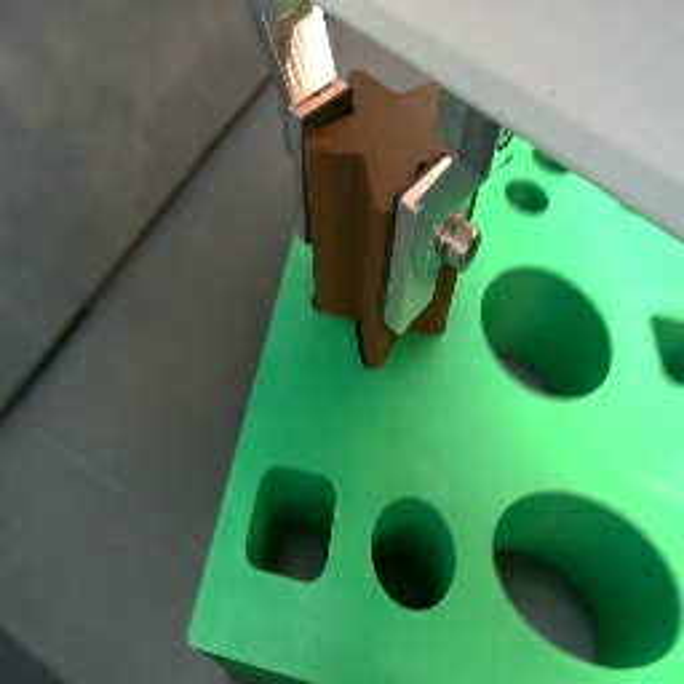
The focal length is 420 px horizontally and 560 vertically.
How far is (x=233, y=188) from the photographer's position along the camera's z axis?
290 mm

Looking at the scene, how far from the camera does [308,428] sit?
0.149 m

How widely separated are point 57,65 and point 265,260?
14.4cm

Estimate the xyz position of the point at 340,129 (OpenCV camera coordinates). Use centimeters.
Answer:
(0.2, -5.0, 12.9)

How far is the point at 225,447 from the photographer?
0.203m

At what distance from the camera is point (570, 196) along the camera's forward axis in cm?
20.5

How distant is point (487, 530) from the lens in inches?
5.24

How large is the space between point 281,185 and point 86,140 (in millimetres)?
119

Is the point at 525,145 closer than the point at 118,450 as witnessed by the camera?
No

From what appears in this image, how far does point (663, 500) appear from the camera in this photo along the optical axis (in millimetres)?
137

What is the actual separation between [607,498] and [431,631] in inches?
2.74

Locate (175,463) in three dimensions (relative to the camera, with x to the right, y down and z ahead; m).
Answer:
(-0.076, 0.042, 0.199)

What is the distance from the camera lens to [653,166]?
0.060 m

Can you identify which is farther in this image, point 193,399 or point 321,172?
point 193,399

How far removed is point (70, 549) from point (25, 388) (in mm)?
77

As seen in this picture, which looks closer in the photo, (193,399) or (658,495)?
(658,495)

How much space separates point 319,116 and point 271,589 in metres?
0.108

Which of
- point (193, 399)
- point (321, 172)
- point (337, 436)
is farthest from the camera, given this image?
point (193, 399)

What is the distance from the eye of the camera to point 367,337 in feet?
0.494

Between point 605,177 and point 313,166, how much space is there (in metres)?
0.080

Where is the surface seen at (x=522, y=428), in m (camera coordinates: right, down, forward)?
(0.067, 0.023, 0.149)

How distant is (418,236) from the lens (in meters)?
0.112

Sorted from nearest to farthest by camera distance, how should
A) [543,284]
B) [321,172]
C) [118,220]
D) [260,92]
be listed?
[321,172] < [543,284] < [118,220] < [260,92]
